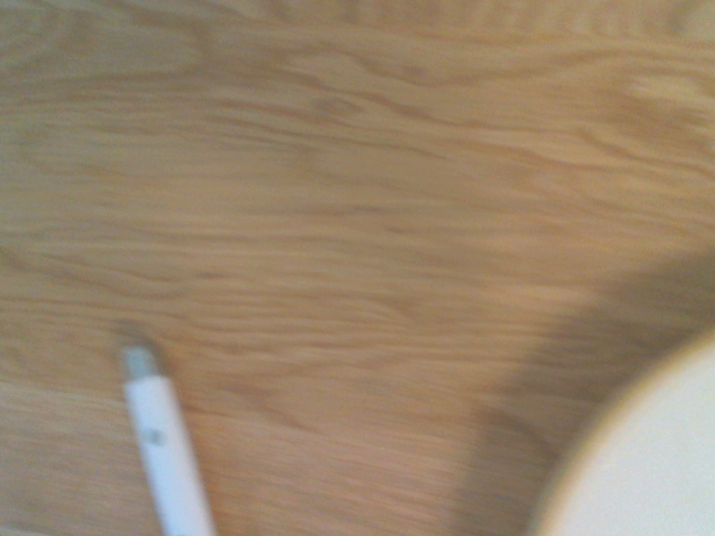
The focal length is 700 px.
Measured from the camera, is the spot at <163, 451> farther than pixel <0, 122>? nope
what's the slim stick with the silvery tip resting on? It's resting on a wood-grain surface.
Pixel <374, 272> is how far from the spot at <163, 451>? 9.4 centimeters
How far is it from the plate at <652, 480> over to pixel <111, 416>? 18.3 centimeters
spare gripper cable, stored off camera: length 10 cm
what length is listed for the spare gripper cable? The spare gripper cable is listed as 10 cm long.
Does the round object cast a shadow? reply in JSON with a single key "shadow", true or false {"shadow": true}
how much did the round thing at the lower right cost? I can't tell its price from a photo.
